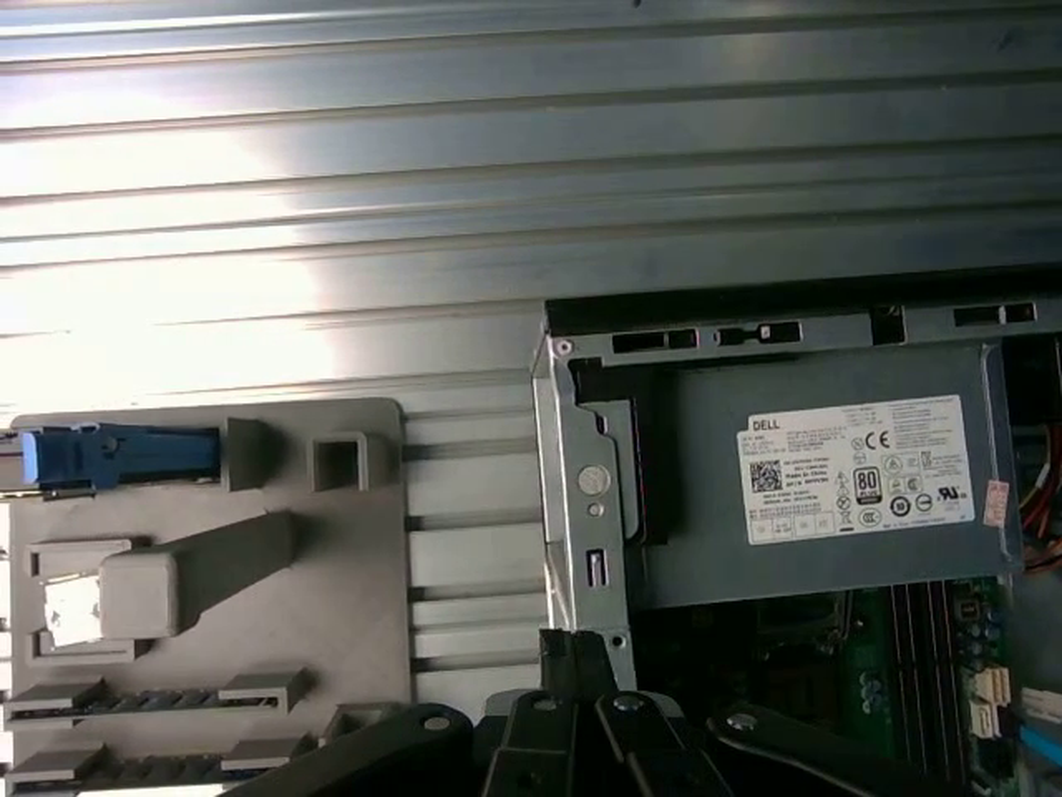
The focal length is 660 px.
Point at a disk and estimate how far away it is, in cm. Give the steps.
Location: (115, 457)
Edge pixels: (119, 426), (122, 486)
Size in the image = √((122 - 119)² + (486 - 426)²) = 60 px
Real size ≈ 2.4 cm
Distance = focal length · real size / size in the image = 660 · 2.4 / 60 = 26.4 cm
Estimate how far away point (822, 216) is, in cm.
38.5
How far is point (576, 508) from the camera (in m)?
0.201
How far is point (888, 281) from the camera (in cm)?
21.1
